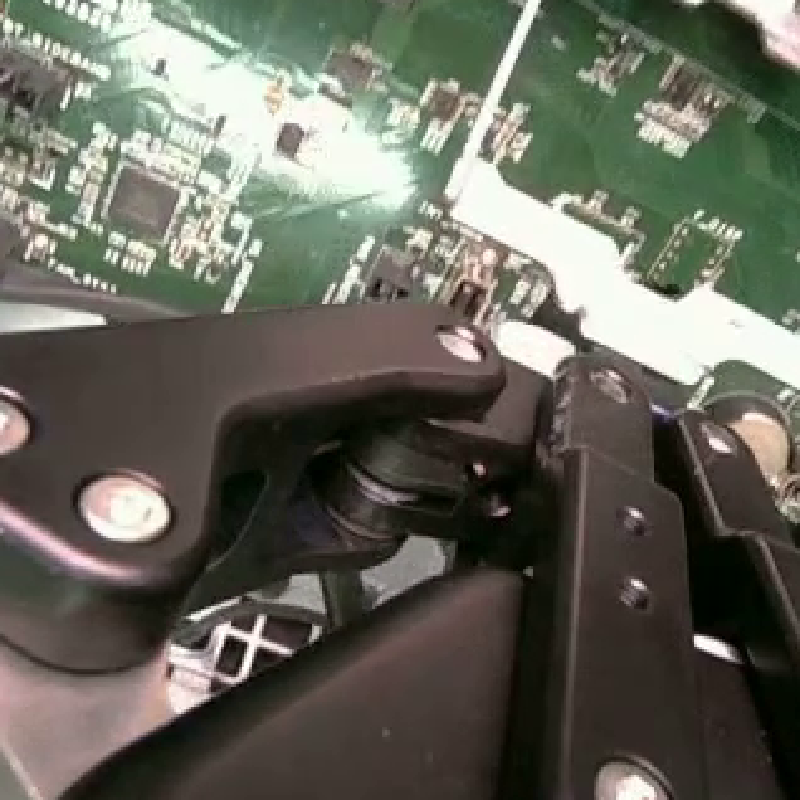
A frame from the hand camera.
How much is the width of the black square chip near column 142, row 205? 1.1 centimeters
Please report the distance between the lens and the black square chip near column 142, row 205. Its depth is about 17.8 centimeters.
